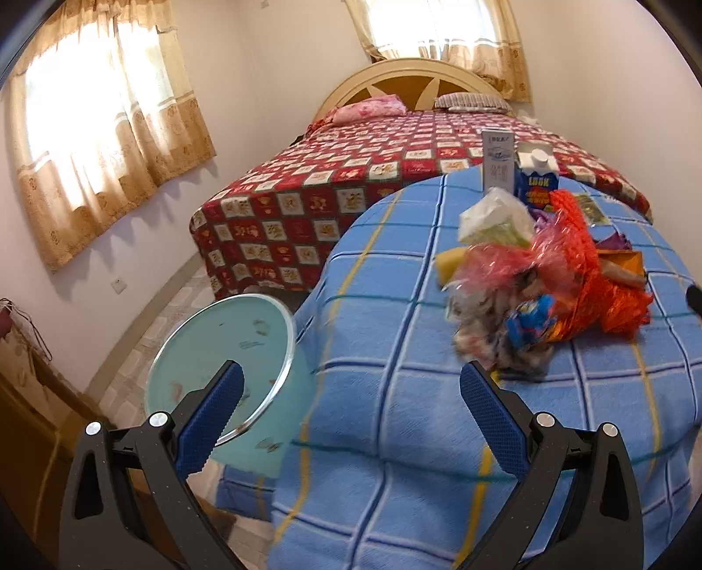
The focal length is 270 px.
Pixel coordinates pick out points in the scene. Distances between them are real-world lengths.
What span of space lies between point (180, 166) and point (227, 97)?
94.5 cm

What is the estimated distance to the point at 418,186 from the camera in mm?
477

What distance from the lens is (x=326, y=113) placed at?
2.136m

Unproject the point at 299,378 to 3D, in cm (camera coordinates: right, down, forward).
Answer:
(-5.2, 8.9, 25.5)

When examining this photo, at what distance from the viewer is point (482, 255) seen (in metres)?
0.176

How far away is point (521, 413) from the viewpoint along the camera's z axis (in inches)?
2.64

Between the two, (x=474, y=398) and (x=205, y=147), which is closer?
(x=474, y=398)

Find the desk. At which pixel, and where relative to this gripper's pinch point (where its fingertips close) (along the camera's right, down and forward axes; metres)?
[395,395], offset (0.032, 0.043, 0.055)

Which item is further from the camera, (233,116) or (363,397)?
(233,116)

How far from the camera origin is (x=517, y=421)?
0.209 ft

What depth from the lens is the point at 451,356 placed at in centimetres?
19.9

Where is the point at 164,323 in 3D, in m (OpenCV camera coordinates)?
(-1.153, 0.217, 1.369)

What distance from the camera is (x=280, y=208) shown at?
0.816m

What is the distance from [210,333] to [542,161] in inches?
22.53

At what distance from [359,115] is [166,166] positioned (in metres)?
1.458

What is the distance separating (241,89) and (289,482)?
2.955m

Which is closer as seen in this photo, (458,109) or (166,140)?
(166,140)

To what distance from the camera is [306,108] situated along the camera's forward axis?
226.7 centimetres

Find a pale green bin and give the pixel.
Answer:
(217, 361)
